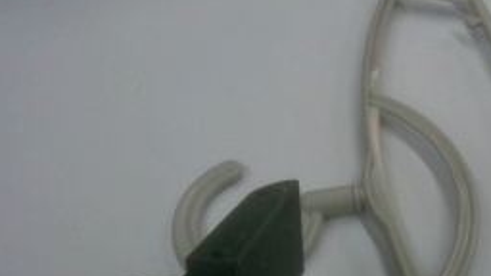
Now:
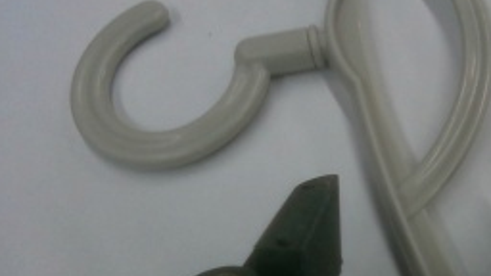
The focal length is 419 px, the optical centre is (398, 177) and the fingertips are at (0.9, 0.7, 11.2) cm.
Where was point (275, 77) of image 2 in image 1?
[325, 219]
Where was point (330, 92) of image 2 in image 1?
[365, 230]
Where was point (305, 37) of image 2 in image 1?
[350, 191]
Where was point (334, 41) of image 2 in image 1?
[370, 194]
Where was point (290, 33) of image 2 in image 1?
[338, 189]
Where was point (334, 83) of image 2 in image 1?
[368, 223]
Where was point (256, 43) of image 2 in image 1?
[313, 195]
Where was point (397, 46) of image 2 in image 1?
[412, 199]
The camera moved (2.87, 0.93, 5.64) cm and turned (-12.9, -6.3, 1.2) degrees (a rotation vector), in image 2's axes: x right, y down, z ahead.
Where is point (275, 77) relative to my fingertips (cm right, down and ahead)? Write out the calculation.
Same point in image 1: (325, 219)
Lens distortion: small
Without the rotation = (325, 219) rotated by (12.9, 6.3, -1.2) degrees = (372, 125)
Disparity in x = 372 - 275 = 97 px
Pixels from centre = 372 - 398 = -26 px
Depth = (focal length · move right - pixels from centre · move ahead) / disparity = (419 · 2.87 - (-26) · 5.64) / 97 = (1202.53 - (-146.64)) / 97 = 1349.17 / 97 = 13.9 cm
Right of the camera = (x - centre x) · depth / focal length = (275 - 398) · 13.9 / 419 = -4.1 cm
Down from the camera = (y - centre y) · depth / focal length = (77 - 177) · 13.9 / 419 = -3.3 cm
Offset = (right, down, depth) - fingertips = (-4.1, -3.3, 13.9) - (0.9, 0.7, 11.2) = (-5.0, -4.0, 2.7) cm
Is that point where the fingertips would close? no
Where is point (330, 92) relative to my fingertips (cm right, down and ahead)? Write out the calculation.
Same point in image 1: (365, 230)
Lens distortion: small
Without the rotation = (365, 230) rotated by (12.9, 6.3, -1.2) degrees = (411, 135)
Disparity in x = 411 - 330 = 81 px
Pixels from centre = 411 - 398 = 13 px
Depth = (focal length · move right - pixels from centre · move ahead) / disparity = (419 · 2.87 - 13 · 5.64) / 81 = (1202.53 - 73.32) / 81 = 1129.21 / 81 = 13.9 cm
Right of the camera = (x - centre x) · depth / focal length = (330 - 398) · 13.9 / 419 = -2.3 cm
Down from the camera = (y - centre y) · depth / focal length = (92 - 177) · 13.9 / 419 = -2.8 cm
Offset = (right, down, depth) - fingertips = (-2.3, -2.8, 13.9) - (0.9, 0.7, 11.2) = (-3.2, -3.5, 2.7) cm
Is that point where the fingertips would close? no
